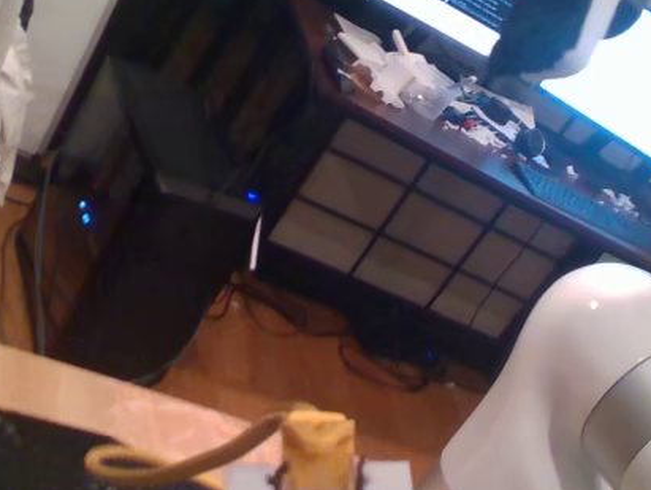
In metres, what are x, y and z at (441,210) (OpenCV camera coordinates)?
(0.290, -0.087, 2.414)

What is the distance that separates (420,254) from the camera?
8.153 feet

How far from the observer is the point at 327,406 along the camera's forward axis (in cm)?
217.6

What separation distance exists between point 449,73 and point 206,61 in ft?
2.196

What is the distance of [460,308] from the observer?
2.608 metres

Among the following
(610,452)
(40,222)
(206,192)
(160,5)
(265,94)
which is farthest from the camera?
(160,5)

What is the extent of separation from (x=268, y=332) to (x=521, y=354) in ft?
5.811

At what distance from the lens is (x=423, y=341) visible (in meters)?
2.658

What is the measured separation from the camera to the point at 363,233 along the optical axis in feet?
7.969

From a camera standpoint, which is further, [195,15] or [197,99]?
[195,15]

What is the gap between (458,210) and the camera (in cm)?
242.1

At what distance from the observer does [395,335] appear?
2607 millimetres

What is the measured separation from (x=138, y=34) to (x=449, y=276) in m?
1.005

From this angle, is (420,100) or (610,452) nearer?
(610,452)

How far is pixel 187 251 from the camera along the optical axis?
5.591ft

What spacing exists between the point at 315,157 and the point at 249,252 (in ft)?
1.734

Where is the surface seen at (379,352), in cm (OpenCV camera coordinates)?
(14.0, 28.0, 249.7)

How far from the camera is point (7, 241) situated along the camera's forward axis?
2012 millimetres

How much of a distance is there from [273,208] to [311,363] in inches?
14.99

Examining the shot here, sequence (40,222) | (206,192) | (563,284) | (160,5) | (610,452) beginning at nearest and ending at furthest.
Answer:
(610,452)
(563,284)
(206,192)
(40,222)
(160,5)

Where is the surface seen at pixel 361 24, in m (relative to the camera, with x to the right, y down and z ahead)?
(0.080, -0.484, 2.139)

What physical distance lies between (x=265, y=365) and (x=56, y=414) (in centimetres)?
150.8

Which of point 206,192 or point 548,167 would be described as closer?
point 206,192
